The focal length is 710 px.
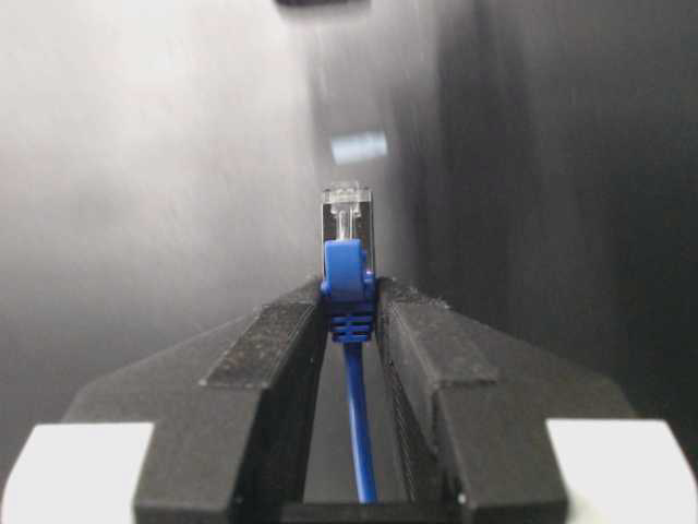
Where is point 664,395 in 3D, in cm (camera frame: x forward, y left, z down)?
(19.8, -9.0, 3.5)

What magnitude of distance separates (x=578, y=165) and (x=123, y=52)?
168 millimetres

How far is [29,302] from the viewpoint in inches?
9.43

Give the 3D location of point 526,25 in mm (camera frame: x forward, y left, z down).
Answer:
(237, -61, -83)

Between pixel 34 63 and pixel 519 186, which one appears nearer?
pixel 519 186

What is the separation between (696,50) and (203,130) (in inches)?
6.47

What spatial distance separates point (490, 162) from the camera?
0.744 feet

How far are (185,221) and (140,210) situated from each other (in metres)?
0.02

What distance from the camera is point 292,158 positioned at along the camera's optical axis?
0.784 ft

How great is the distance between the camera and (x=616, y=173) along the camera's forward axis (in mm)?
219

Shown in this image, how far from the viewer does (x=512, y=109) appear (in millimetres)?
231

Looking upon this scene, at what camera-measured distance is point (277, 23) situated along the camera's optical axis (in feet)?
0.84

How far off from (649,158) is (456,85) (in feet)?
0.21

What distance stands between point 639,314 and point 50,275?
0.19m

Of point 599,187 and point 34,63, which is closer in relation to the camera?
point 599,187

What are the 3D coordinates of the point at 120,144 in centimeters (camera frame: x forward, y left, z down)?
(25.2, 8.0, -4.5)

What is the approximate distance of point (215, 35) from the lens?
258 mm

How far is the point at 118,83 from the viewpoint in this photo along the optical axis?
10.22 inches

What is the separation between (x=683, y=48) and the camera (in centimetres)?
22.6

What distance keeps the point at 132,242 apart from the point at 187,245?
0.02 metres
